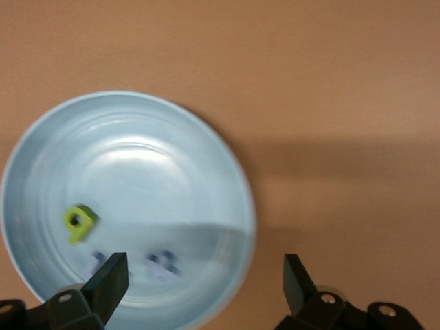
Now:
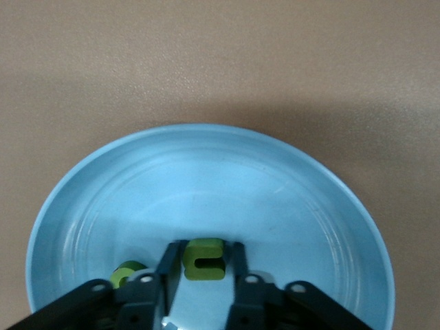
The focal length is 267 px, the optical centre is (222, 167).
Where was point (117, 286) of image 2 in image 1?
[68, 222]
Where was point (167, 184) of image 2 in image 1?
[99, 141]
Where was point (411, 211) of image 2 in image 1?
[272, 146]
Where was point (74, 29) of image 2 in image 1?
[31, 42]
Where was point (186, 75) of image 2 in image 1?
[107, 66]
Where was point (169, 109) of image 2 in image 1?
[98, 90]
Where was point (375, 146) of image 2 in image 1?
[238, 102]
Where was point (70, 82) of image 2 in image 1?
[30, 78]
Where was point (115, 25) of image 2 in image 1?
[58, 37]
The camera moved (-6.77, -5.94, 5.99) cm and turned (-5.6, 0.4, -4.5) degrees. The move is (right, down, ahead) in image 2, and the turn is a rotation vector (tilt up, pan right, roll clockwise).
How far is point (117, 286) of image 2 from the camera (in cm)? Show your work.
Same point in image 1: (68, 222)
Lens distortion: small
Corrected for the turn = (68, 222) rotated by (5.6, -0.4, 4.5) degrees = (65, 183)
Shift in y = 183 - 286 = -103 px
Pixels from centre = 183 - 167 = 16 px
Depth = (focal length · move down - pixels from centre · move ahead) / shift = (267 · (-5.94) - 16 · 5.99) / (-103) = (-1585.98 - 95.84) / (-103) = -1681.82 / (-103) = 16.3 cm
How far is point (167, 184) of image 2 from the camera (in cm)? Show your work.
Same point in image 1: (99, 141)
Lens distortion: small
Corrected for the turn = (99, 141) rotated by (5.6, -0.4, 4.5) degrees = (98, 104)
Shift in y = 104 - 184 = -80 px
Pixels from centre = 104 - 167 = -63 px
Depth = (focal length · move down - pixels from centre · move ahead) / shift = (267 · (-5.94) - (-63) · 5.99) / (-80) = (-1585.98 - (-377.37)) / (-80) = -1208.61 / (-80) = 15.1 cm
